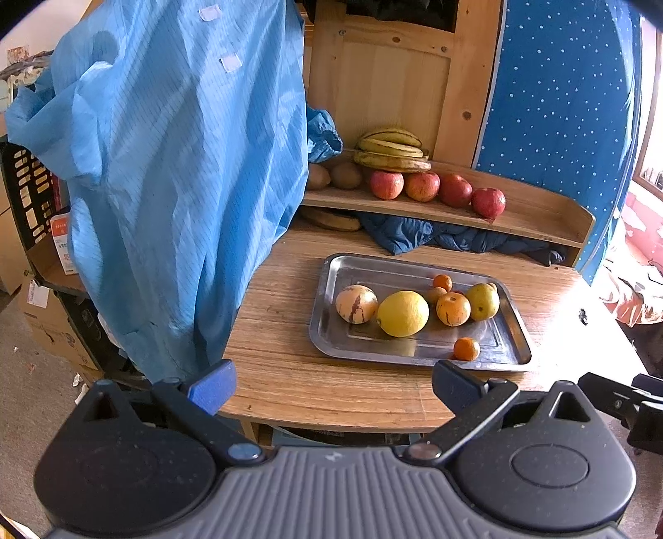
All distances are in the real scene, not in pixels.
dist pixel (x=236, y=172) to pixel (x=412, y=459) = 39.5 centimetres.
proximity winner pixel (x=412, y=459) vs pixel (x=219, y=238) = Pixel (x=412, y=459).
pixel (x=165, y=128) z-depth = 25.8 centimetres.
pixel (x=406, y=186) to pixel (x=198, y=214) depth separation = 22.8 centimetres.
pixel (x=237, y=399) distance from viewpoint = 27.9 centimetres.
